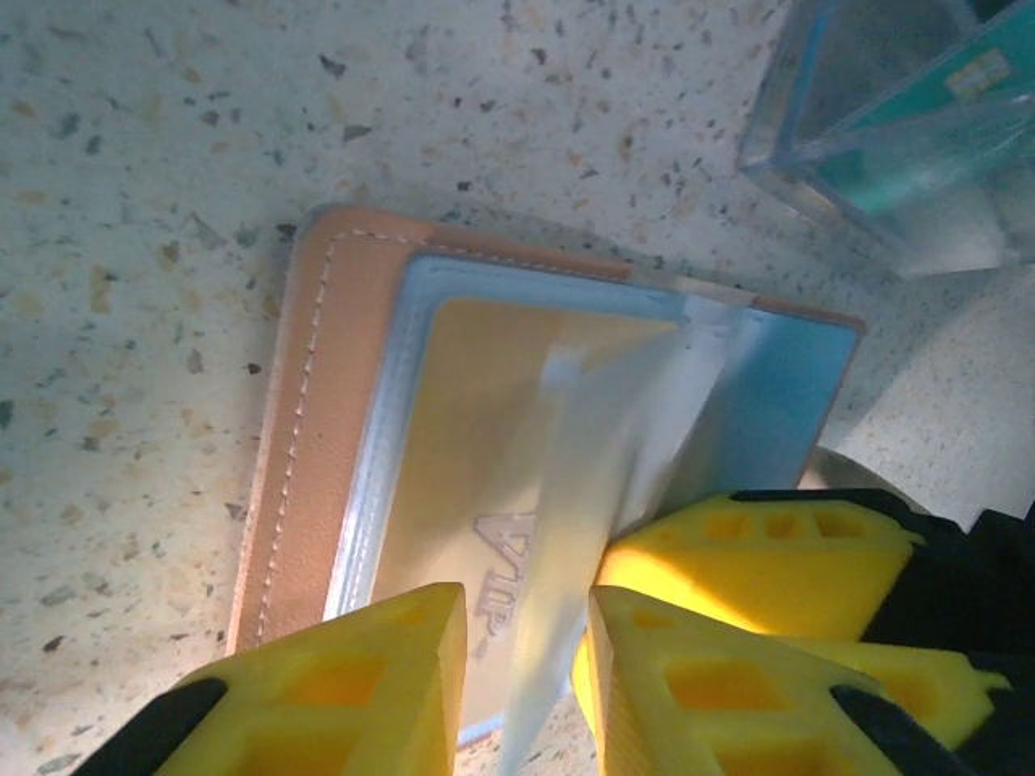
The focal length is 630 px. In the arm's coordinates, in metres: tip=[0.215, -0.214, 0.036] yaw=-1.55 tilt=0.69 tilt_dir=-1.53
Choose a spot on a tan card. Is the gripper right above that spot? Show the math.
Tan card: at (469, 421)
Spot straight below the gripper: (456, 553)
Offset right in the picture ≈ 0.003 m
Offset up in the picture ≈ 0.024 m
Picture right, in the arm's axes = (cos(yaw), sin(yaw)) = (cos(-1.55), sin(-1.55)) = (0.021, -1.000)
Picture up, in the arm's axes = (-sin(yaw), cos(yaw)) = (1.000, 0.021)
Move = offset right × picture right + offset up × picture up = 0.003 × (0.021, -1.000) + 0.024 × (1.000, 0.021) = (0.024, -0.002) m
Target = tip + move = (0.215, -0.214) + (0.024, -0.002) = (0.239, -0.216) m
Distance to move = √(0.024² + (-0.002)²) = 0.024 m
Lined up (within 0.02 m)? 0.024 ≥ 0.02, so no
